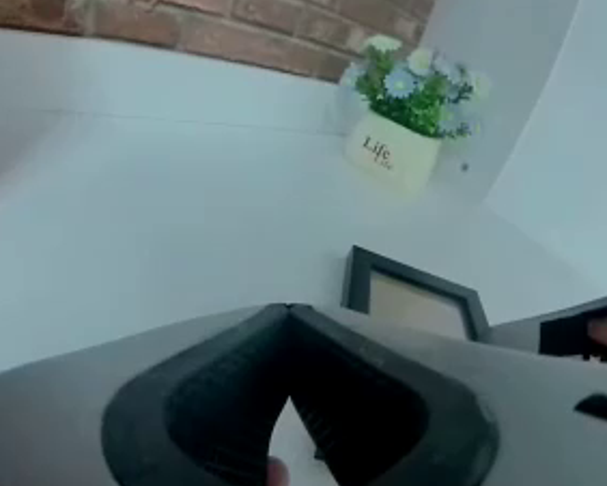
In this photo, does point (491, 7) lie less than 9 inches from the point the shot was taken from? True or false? false
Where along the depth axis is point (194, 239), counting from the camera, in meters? approx. 0.21 meters
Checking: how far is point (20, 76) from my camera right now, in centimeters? approx. 22 centimeters
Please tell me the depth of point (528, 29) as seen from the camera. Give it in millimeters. approx. 357 millimeters
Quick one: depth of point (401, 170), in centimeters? approx. 40 centimeters
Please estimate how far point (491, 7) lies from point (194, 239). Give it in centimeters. approx. 55 centimeters
